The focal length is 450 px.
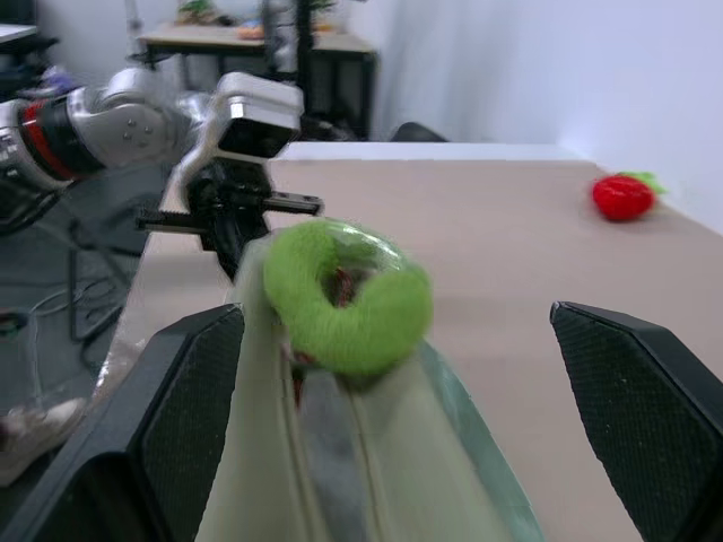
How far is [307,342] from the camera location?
162 millimetres

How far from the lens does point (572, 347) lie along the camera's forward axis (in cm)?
9.5

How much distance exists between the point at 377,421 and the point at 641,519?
0.320ft

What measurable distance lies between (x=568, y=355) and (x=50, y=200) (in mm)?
398

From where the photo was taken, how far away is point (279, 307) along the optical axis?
0.17 metres

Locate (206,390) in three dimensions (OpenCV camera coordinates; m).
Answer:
(-0.027, 0.021, 0.079)

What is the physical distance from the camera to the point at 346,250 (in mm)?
187

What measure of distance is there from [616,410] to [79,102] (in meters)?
0.36

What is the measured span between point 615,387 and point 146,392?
0.255 ft

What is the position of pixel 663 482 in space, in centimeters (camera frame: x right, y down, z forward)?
(4.6, 3.2, 6.7)

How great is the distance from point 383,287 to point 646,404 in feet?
0.36

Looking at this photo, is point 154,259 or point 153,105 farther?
point 154,259

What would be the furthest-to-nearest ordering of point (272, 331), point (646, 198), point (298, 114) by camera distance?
point (646, 198)
point (298, 114)
point (272, 331)

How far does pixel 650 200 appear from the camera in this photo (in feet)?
2.04

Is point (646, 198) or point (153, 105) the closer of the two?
point (153, 105)

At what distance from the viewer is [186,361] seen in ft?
0.23

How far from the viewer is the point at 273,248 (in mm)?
182

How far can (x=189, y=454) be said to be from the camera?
0.07 m

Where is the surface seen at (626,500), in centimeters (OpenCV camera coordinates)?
(4.7, 4.0, 7.8)

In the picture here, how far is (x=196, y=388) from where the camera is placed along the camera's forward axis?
7.4 cm

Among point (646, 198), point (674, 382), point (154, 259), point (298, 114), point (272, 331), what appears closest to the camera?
point (674, 382)

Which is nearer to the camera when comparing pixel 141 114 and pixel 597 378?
pixel 597 378

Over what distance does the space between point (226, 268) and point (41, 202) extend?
19.2 cm
